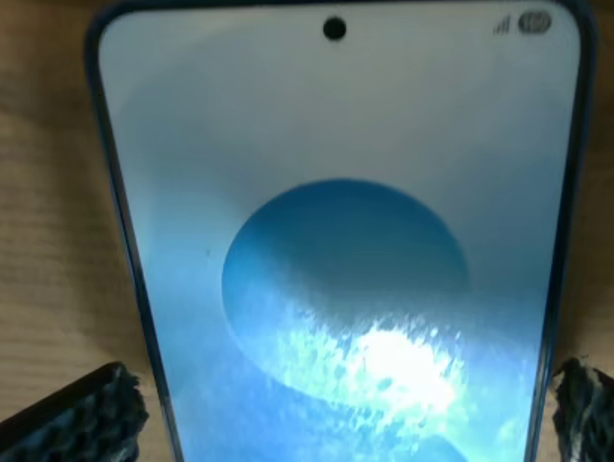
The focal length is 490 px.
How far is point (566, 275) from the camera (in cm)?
9.4
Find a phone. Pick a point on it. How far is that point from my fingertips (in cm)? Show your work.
Where the fingertips would meet: pixel (348, 394), depth: about 9.5 cm
Phone: pixel (343, 126), depth: about 7.7 cm
Ahead = object depth - fingertip depth = 7.7 - 9.5 = -1.8 cm
Right of the fingertips: about -0.1 cm
Down from the fingertips: about -4.9 cm
Straight-line distance = sqrt(ahead^2 + right^2 + down^2) = sqrt((-1.8)^2 + (-0.1)^2 + (-4.9)^2) = 5.2 cm
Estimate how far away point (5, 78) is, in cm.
8.1
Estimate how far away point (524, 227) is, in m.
0.08
